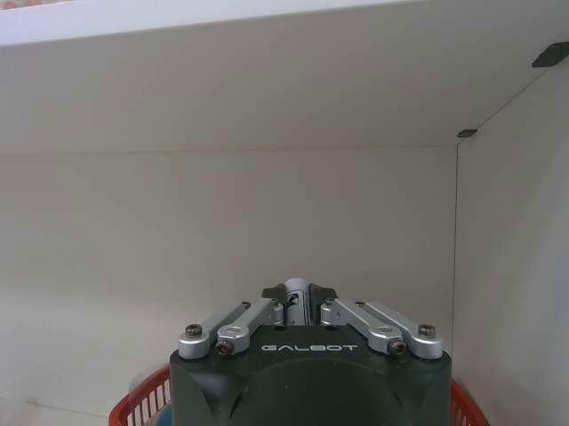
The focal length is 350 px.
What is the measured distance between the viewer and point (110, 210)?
0.415 m

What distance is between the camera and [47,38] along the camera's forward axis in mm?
163

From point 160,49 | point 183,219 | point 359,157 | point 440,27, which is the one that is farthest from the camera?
point 183,219

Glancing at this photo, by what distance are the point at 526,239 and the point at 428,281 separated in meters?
0.148

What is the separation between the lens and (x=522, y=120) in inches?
7.83

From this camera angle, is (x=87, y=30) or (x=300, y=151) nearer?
(x=87, y=30)

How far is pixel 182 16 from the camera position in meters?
0.145

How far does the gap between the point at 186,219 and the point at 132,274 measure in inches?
3.74

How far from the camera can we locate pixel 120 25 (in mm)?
152

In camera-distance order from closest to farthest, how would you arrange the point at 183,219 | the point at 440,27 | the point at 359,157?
1. the point at 440,27
2. the point at 359,157
3. the point at 183,219

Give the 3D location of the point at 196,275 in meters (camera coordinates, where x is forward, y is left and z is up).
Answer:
(0.390, 0.093, -0.067)

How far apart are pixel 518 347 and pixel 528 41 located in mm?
161

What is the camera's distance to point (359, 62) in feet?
0.556

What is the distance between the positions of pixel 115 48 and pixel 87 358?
0.400 metres

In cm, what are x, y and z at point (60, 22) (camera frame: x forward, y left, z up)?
(16.0, 10.2, 9.0)

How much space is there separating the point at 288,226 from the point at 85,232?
0.253 meters

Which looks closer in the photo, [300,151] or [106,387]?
[300,151]

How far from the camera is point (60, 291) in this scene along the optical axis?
17.11 inches

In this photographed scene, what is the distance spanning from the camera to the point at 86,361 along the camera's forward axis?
427 millimetres

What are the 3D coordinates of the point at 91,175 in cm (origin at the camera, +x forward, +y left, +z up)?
(42.0, 22.9, 4.9)

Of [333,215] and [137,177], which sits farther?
[137,177]

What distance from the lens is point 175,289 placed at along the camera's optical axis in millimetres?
396

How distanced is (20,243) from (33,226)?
0.031m
